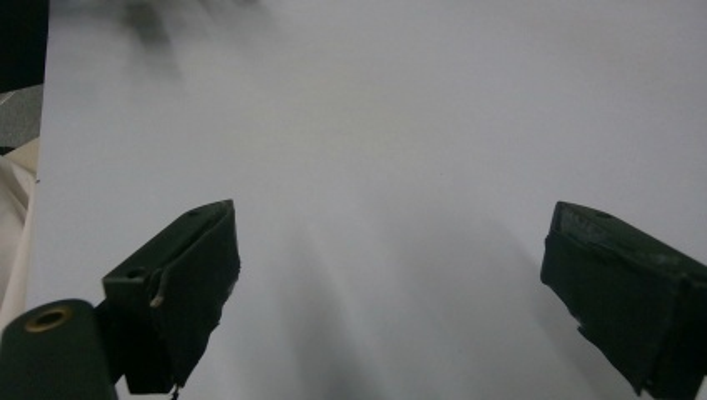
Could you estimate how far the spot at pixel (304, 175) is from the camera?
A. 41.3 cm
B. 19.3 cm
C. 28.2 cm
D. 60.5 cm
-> B.
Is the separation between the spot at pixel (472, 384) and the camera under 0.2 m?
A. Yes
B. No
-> A.
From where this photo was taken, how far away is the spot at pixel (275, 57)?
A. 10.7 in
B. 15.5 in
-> A.
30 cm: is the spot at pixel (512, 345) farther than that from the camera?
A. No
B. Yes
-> A.
